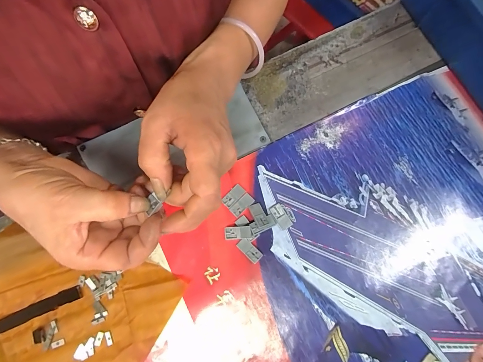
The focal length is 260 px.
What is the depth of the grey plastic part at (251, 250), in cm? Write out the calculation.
Edges: (239, 240), (259, 260)
Physical size ≈ 3.0 cm
Apparent size = √((259 - 239)² + (260 - 240)²) = 28 px
Distance from the camera = focal length × physical size / apparent size = 260 × 3.0 / 28 = 27.9 cm
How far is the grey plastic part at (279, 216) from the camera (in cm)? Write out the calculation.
Edges: (274, 204), (289, 227)
Physical size ≈ 3.0 cm
Apparent size = √((289 - 274)² + (227 - 204)²) = 27 px
Distance from the camera = focal length × physical size / apparent size = 260 × 3.0 / 27 = 28.9 cm
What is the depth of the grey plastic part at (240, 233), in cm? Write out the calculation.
Edges: (224, 233), (252, 232)
Physical size ≈ 3.0 cm
Apparent size = √((252 - 224)² + (233 - 232)²) = 28 px
Distance from the camera = focal length × physical size / apparent size = 260 × 3.0 / 28 = 27.9 cm
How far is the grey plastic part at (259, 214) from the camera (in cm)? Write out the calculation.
Edges: (254, 203), (264, 230)
Physical size ≈ 3.1 cm
Apparent size = √((264 - 254)² + (230 - 203)²) = 29 px
Distance from the camera = focal length × physical size / apparent size = 260 × 3.1 / 29 = 27.8 cm
